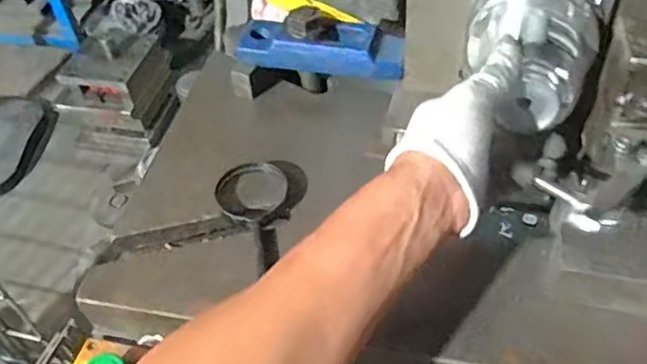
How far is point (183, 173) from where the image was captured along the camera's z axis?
547 millimetres

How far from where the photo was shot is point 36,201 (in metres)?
1.59

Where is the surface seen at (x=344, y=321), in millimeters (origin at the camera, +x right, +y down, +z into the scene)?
(11, 74, 314)

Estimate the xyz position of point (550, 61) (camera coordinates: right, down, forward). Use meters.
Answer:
(0.156, -0.083, 0.415)

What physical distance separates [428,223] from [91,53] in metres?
1.44

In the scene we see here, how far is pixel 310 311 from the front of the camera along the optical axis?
1.010 ft

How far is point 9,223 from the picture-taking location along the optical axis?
5.009ft

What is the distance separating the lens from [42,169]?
1653 millimetres

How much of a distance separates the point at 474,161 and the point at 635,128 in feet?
0.37

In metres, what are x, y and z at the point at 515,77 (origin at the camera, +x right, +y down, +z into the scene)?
(0.124, -0.067, 0.389)

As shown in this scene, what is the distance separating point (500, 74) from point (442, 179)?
0.08 m

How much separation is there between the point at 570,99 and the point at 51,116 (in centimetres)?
164.1

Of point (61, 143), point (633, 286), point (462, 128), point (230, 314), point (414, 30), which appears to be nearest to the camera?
point (230, 314)

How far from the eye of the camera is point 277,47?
0.57m

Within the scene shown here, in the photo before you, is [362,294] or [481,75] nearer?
[362,294]

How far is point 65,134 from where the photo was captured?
1714 mm

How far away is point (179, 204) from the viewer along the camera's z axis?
0.53m

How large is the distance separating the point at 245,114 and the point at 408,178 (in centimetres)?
27.7

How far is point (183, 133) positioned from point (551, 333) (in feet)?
1.19

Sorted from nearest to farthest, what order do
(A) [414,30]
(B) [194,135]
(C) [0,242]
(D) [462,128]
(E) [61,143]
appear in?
(D) [462,128] < (A) [414,30] < (B) [194,135] < (C) [0,242] < (E) [61,143]

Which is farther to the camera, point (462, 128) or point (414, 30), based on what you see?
point (414, 30)

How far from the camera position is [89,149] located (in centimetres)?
166.7
